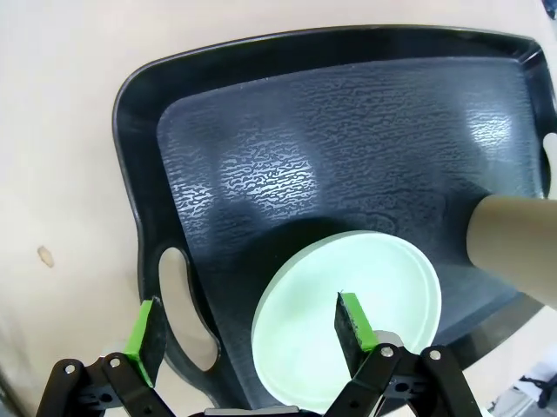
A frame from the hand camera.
Which one is deeper in the image, the surface at (513,240) or the surface at (384,334)? surface at (513,240)
closest to cam between the surface at (252,256) and the surface at (124,83)? surface at (124,83)
Estimate how far from the lens the surface at (97,337) is. (in centimeters) Roughly is fine. Number only. 18
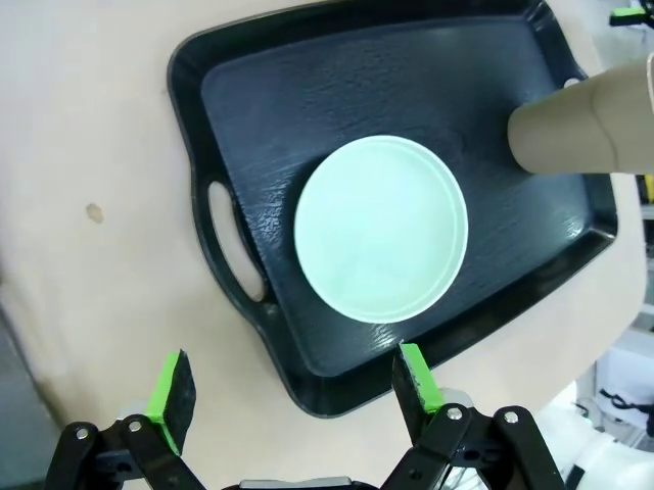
Which one is deeper in the image, the surface at (143,342) or the surface at (538,241)? surface at (538,241)
Estimate how far from the lens the surface at (228,401) is. (in centimeters) Roughly is fine. Number only. 26
